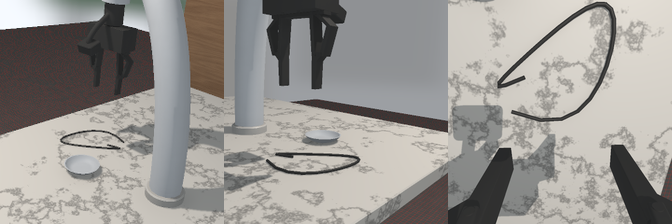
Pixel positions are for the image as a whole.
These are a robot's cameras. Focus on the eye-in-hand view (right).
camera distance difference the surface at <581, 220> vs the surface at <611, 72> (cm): 8.9
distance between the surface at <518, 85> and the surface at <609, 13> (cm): 14.2
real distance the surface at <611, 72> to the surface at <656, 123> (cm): 10.3
